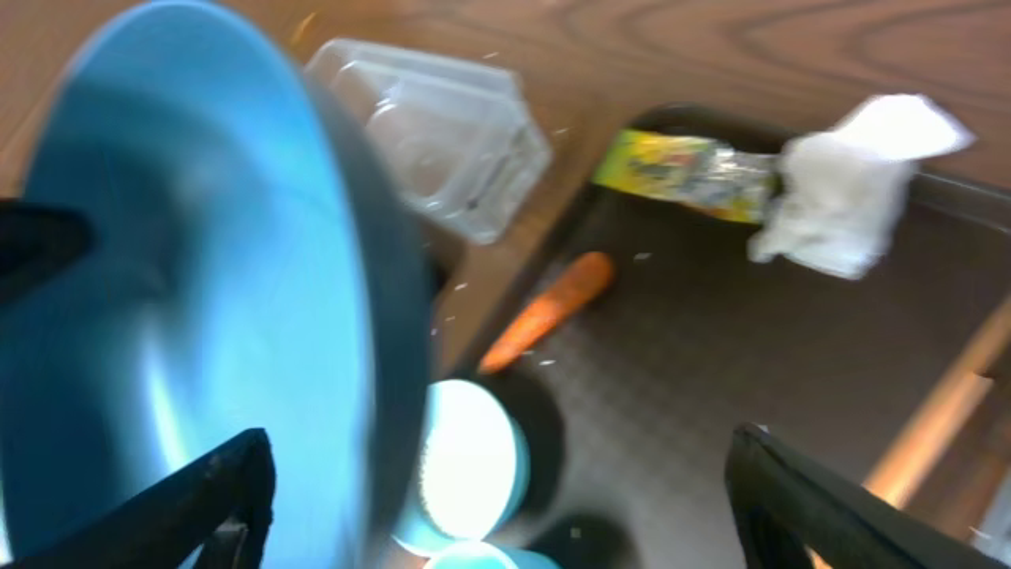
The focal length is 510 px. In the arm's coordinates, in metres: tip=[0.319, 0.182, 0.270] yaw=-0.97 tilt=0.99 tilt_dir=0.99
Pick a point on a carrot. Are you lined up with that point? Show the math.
Carrot: pixel (588, 275)
Going straight down, the gripper lands at: (727, 515)
Gap right in the picture ≈ -0.066 m
Gap up in the picture ≈ 0.165 m
Picture right, in the arm's axes = (cos(yaw), sin(yaw)) = (cos(-0.97), sin(-0.97)) = (0.565, -0.825)
Picture up, in the arm's axes = (-sin(yaw), cos(yaw)) = (0.825, 0.565)
Move = gap right × picture right + gap up × picture up = -0.066 × (0.565, -0.825) + 0.165 × (0.825, 0.565) = (0.099, 0.148) m
Goal = tip + move = (0.319, 0.182) + (0.099, 0.148) = (0.418, 0.330) m
Distance to move = √(0.099² + 0.148²) = 0.178 m
Lined up (within 0.02 m)? 0.178 ≥ 0.02, so no
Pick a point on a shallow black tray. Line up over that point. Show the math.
Shallow black tray: pixel (724, 340)
Going straight down, the gripper lands at: (727, 515)
Gap right in the picture ≈ 0.017 m
Gap up in the picture ≈ 0.107 m
Picture right, in the arm's axes = (cos(yaw), sin(yaw)) = (cos(-0.97), sin(-0.97)) = (0.565, -0.825)
Picture up, in the arm's axes = (-sin(yaw), cos(yaw)) = (0.825, 0.565)
Move = gap right × picture right + gap up × picture up = 0.017 × (0.565, -0.825) + 0.107 × (0.825, 0.565) = (0.098, 0.046) m
Goal = tip + move = (0.319, 0.182) + (0.098, 0.046) = (0.417, 0.228) m
Distance to move = √(0.098² + 0.046²) = 0.108 m
Lined up already (within 0.02 m)? 0.108 ≥ 0.02, so no
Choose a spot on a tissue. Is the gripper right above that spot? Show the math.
Tissue: pixel (847, 165)
Going straight down, the gripper lands at: (727, 515)
Gap right in the picture ≈ 0.112 m
Gap up in the picture ≈ 0.203 m
Picture right, in the arm's axes = (cos(yaw), sin(yaw)) = (cos(-0.97), sin(-0.97)) = (0.565, -0.825)
Picture up, in the arm's axes = (-sin(yaw), cos(yaw)) = (0.825, 0.565)
Move = gap right × picture right + gap up × picture up = 0.112 × (0.565, -0.825) + 0.203 × (0.825, 0.565) = (0.231, 0.022) m
Goal = tip + move = (0.319, 0.182) + (0.231, 0.022) = (0.550, 0.204) m
Distance to move = √(0.231² + 0.022²) = 0.232 m
Lined up (within 0.02 m)? 0.232 ≥ 0.02, so no
